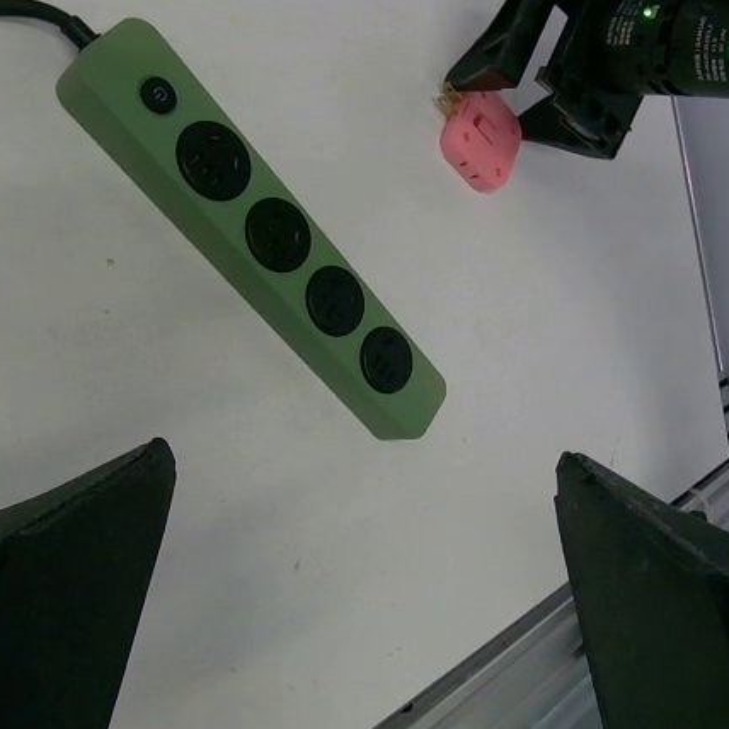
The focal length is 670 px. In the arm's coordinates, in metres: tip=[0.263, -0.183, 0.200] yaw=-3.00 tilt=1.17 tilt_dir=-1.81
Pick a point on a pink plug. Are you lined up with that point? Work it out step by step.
Pink plug: pixel (481, 137)
Going straight down, the gripper lands at: (91, 469)
Offset right in the image ≈ 0.227 m
Offset up in the image ≈ 0.229 m
Image right, in the arm's axes = (cos(yaw), sin(yaw)) = (cos(-3.00), sin(-3.00)) = (-0.990, -0.141)
Image up, in the arm's axes = (-sin(yaw), cos(yaw)) = (0.141, -0.990)
Move = offset right * image right + offset up * image up = 0.227 * (-0.990, -0.141) + 0.229 * (0.141, -0.990) = (-0.192, -0.259) m
Goal = tip + move = (0.263, -0.183) + (-0.192, -0.259) = (0.071, -0.442) m
Length of the move = sqrt((-0.192)^2 + (-0.259)^2) = 0.322 m
Lined up (within 0.02 m)? 0.322 >= 0.02, so no
